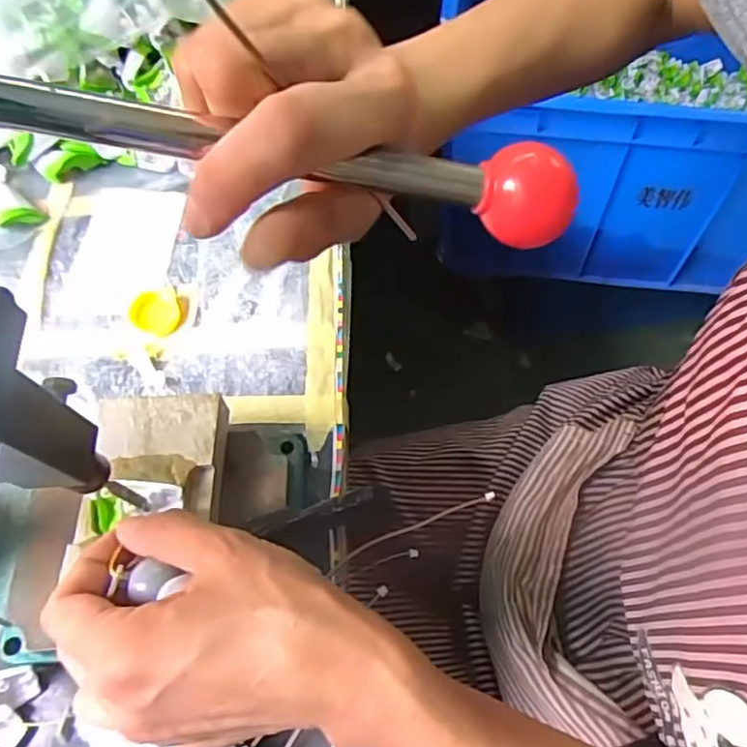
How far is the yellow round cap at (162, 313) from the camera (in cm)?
39.0
